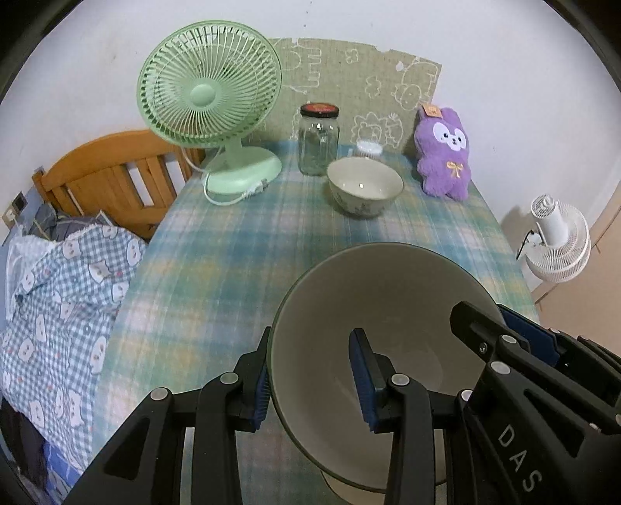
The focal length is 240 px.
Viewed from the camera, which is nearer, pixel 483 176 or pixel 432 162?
pixel 432 162

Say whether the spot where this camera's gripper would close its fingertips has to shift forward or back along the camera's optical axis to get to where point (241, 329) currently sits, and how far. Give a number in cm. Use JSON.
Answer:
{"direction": "forward", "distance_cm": 14.0}

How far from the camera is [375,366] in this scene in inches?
3.24

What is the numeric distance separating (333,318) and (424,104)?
53.6 cm

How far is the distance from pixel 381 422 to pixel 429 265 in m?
0.09

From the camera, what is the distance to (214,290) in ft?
0.98

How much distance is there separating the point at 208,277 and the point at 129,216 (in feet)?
2.23

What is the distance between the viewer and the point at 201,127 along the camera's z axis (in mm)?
270

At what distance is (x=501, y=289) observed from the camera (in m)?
0.32

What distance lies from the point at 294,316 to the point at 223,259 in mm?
258

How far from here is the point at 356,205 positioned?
0.34m

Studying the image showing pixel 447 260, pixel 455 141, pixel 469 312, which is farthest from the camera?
pixel 455 141

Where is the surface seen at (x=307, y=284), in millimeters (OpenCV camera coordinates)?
(-3, 6, 110)

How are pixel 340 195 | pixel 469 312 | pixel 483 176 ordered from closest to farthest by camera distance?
1. pixel 469 312
2. pixel 340 195
3. pixel 483 176

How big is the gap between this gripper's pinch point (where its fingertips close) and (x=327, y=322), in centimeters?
1.6

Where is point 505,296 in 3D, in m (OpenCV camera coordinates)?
(0.330, 0.043, 0.311)

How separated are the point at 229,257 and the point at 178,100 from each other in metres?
0.24

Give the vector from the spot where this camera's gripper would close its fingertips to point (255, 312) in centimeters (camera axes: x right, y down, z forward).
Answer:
(-7.0, 1.6, 15.4)

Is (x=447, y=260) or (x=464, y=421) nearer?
(x=464, y=421)

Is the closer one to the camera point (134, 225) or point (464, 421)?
point (464, 421)

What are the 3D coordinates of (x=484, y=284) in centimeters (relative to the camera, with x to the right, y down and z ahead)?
(28.7, 2.3, 32.3)

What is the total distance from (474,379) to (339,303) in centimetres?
9.2

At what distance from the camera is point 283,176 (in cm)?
45.4

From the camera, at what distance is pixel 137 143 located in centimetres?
45.2

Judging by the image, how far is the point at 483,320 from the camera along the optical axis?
8.8cm

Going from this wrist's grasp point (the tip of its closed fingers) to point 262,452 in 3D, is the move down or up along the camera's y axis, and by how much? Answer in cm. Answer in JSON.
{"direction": "down", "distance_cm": 15.3}

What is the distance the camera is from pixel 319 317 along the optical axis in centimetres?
11.6
